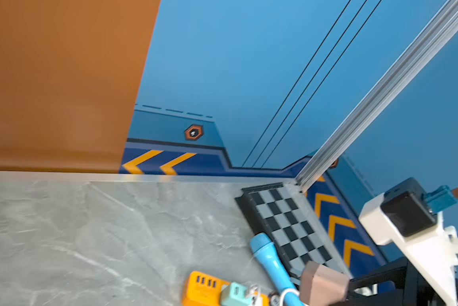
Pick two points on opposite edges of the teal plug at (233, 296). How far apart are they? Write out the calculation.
Real size ≈ 5.1 cm
Opposite edges: (221, 291), (250, 303)
Apparent size = √((250 − 221)² + (303 − 291)²) = 31 px
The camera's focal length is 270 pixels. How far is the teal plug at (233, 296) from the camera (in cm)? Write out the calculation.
Depth = focal length × real size / apparent size = 270 × 5.1 / 31 = 44.4 cm
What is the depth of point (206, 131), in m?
0.59
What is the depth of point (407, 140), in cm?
67.4
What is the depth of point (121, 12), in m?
0.36
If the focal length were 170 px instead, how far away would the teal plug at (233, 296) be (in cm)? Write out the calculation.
Depth = focal length × real size / apparent size = 170 × 5.1 / 31 = 28.0 cm
